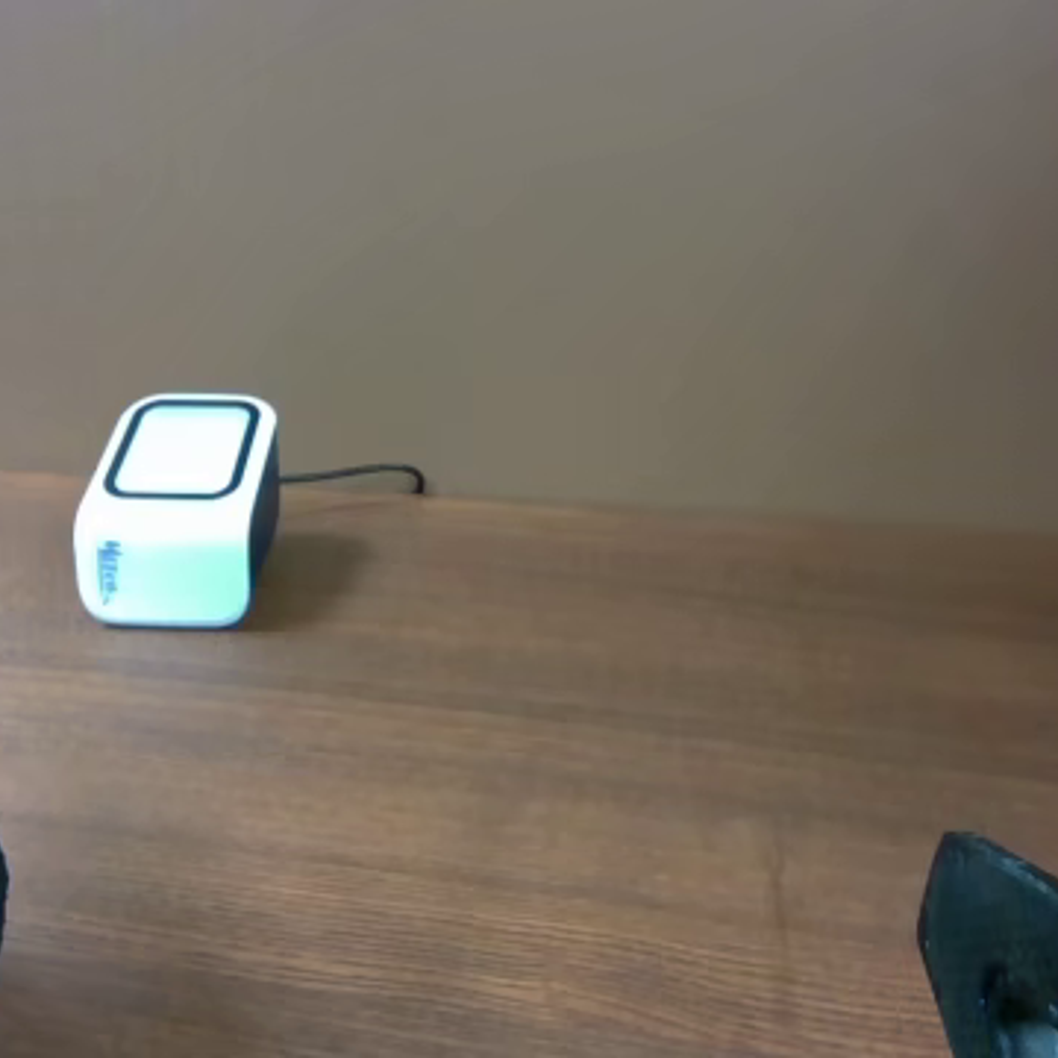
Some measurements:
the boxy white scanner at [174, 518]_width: 10.1 cm
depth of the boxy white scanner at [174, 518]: 47.8 cm
